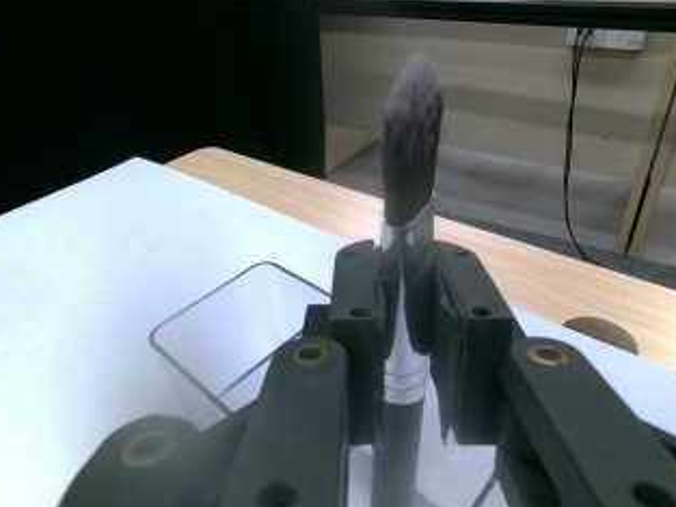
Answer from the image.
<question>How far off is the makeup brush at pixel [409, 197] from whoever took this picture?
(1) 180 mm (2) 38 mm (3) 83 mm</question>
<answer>(3)</answer>
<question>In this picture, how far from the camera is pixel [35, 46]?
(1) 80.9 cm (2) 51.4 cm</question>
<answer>(1)</answer>
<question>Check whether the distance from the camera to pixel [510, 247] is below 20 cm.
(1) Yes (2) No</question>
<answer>(2)</answer>
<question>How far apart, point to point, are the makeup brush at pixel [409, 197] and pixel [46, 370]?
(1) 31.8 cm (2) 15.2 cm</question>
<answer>(1)</answer>
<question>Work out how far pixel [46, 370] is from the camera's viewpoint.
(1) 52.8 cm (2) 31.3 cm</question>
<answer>(2)</answer>
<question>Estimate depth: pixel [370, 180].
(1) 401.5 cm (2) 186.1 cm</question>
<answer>(2)</answer>
